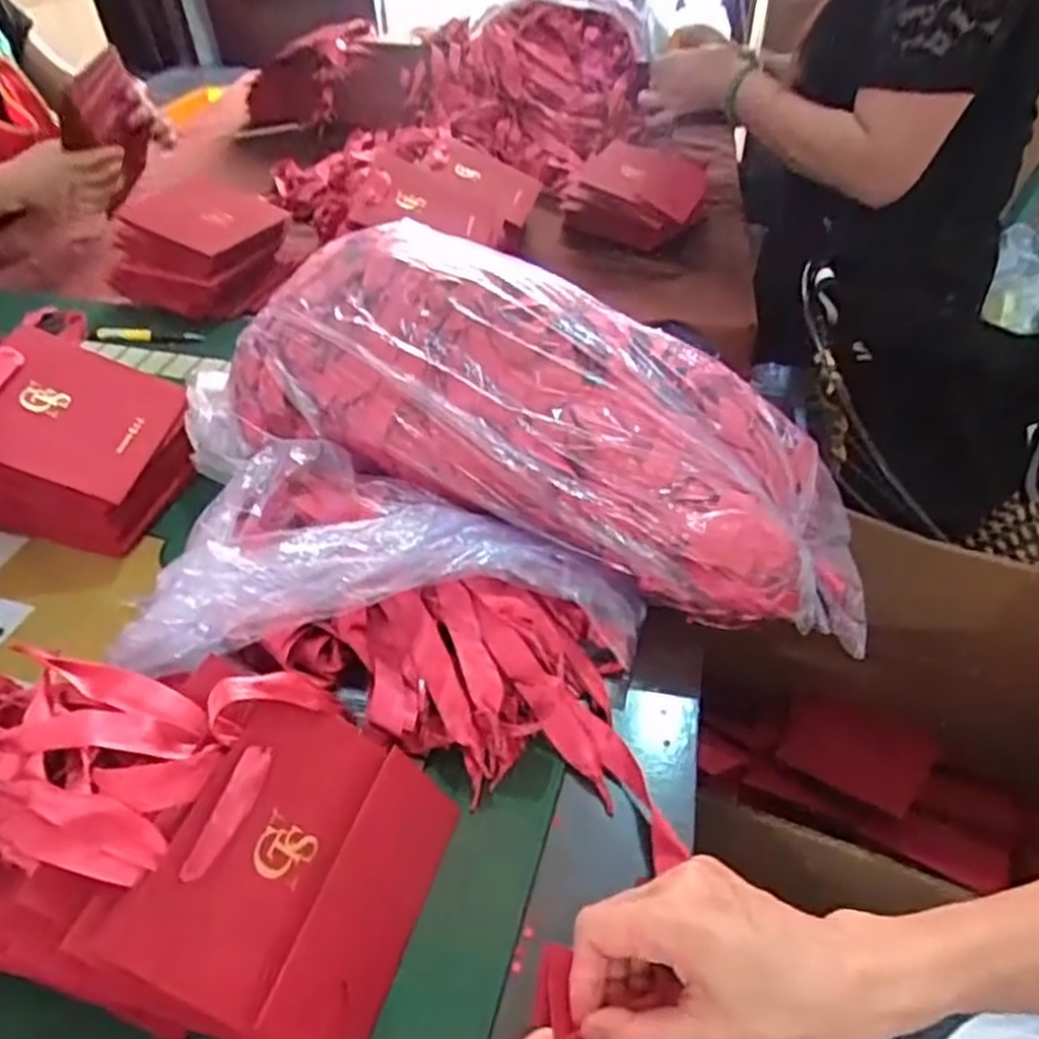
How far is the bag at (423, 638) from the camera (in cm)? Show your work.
Opposite edges: (120, 633), (687, 856)
True size ≈ 39.2 cm
Size in the image = √((687 - 120)² + (856 - 633)²) = 609 px
Focal length ≈ 770 px
Depth = focal length · true size / size in the image = 770 · 39.2 / 609 = 49.6 cm
